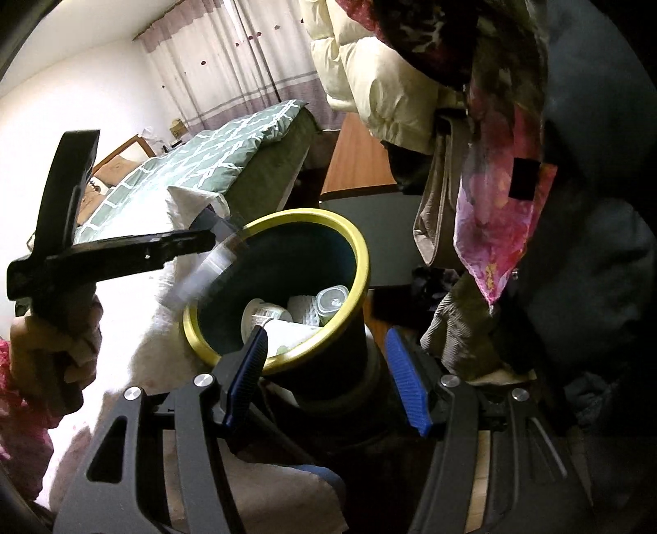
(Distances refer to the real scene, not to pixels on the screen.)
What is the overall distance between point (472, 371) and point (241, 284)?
16.80 inches

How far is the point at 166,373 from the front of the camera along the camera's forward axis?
18.2cm

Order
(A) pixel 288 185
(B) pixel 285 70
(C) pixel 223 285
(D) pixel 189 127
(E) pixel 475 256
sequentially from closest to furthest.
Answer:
(E) pixel 475 256, (C) pixel 223 285, (A) pixel 288 185, (B) pixel 285 70, (D) pixel 189 127

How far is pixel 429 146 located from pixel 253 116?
2052 mm

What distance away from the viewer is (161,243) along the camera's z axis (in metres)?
0.141

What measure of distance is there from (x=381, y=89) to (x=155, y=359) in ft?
1.059

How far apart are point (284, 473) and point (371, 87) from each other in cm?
37.7

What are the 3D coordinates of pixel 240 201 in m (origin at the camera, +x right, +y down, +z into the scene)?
(-0.366, -0.287, 1.013)

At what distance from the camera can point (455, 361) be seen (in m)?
0.403

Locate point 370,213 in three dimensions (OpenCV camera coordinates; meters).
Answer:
(0.109, -0.137, 0.613)

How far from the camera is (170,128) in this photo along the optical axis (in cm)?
264.5

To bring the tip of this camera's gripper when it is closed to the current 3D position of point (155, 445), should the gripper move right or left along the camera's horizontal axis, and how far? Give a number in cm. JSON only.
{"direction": "left", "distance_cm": 5.6}

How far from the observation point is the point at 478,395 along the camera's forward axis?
67 millimetres

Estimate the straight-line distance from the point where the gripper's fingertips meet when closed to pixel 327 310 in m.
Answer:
0.209

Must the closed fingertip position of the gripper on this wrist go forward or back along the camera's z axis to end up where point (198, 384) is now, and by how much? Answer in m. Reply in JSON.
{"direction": "back", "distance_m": 0.058}

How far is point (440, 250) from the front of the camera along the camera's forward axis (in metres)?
0.257

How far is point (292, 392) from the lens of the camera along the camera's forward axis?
39.2cm

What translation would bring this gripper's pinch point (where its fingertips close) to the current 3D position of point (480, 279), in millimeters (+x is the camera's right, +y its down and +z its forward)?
(133, -28, 62)

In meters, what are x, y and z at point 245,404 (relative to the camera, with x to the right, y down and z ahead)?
(-0.030, 0.050, 0.080)

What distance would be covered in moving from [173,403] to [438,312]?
39.0cm

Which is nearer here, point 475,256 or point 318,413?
point 475,256

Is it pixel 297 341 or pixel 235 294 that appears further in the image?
pixel 235 294

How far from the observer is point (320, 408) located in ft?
1.322

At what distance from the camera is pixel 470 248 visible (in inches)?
7.69

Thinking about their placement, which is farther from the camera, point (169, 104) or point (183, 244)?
point (169, 104)

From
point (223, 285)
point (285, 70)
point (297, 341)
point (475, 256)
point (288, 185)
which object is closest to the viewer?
point (475, 256)

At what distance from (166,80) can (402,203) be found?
3.618 metres
